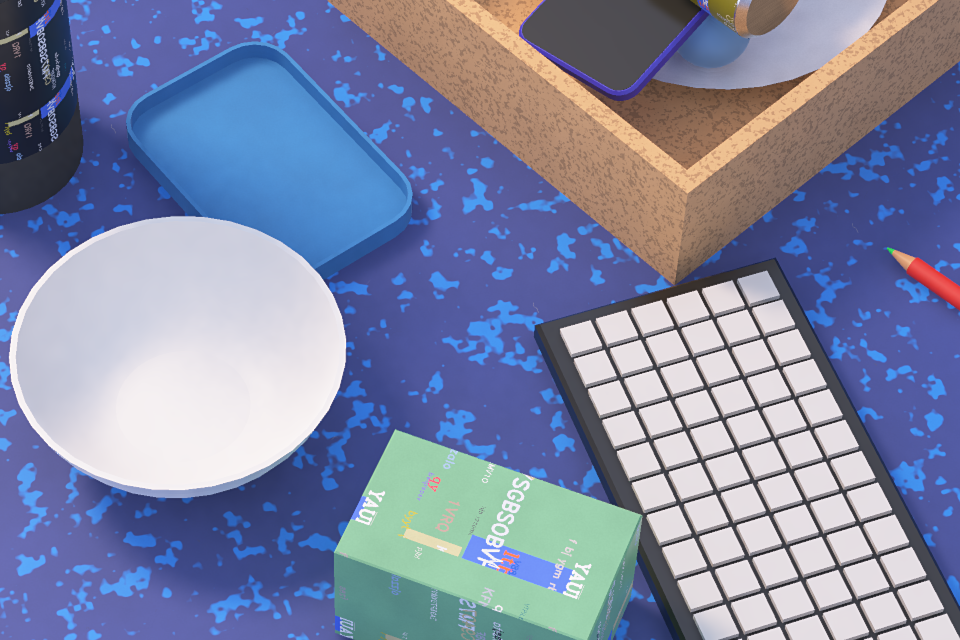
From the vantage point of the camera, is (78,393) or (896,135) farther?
(896,135)

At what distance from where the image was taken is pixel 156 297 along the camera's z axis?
1456 millimetres

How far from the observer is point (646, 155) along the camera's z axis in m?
1.445

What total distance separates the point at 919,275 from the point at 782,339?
0.088 meters

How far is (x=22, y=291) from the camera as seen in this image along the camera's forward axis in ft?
4.847

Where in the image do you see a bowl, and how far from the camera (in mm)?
(177, 355), 1453 mm

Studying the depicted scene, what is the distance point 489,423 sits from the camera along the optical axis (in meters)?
1.440

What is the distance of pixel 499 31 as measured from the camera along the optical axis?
1.489m

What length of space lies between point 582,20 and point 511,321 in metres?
0.169

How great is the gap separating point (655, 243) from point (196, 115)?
0.253 metres

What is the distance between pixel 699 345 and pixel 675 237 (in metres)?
0.056

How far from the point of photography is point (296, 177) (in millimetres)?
1522

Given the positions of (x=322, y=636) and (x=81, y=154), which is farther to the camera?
(x=81, y=154)

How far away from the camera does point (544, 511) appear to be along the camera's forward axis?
1325 mm

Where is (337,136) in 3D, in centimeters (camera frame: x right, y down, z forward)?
(-7.4, -9.5, 153.8)

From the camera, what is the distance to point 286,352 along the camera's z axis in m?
1.441

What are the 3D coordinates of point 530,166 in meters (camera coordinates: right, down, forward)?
(0.026, -0.080, 1.534)

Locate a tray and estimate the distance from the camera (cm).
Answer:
(270, 156), 152.9 cm
